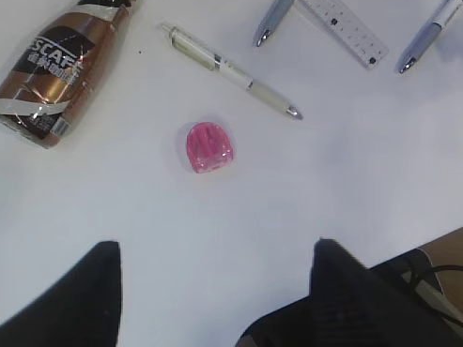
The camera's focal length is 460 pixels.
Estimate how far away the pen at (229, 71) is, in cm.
40.8
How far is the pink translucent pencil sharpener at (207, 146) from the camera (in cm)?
38.3
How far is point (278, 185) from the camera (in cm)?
40.4
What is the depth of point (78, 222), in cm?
39.0
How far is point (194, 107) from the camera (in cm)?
40.7
